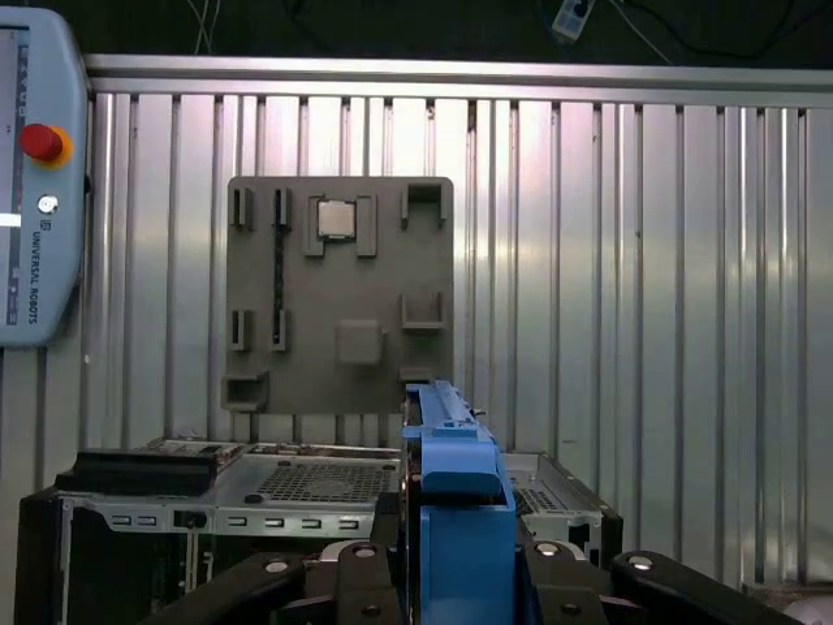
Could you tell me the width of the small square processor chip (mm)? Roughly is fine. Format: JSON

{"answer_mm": 33}

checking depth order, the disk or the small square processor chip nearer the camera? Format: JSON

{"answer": "disk"}

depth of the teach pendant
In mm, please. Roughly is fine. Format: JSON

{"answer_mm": 447}

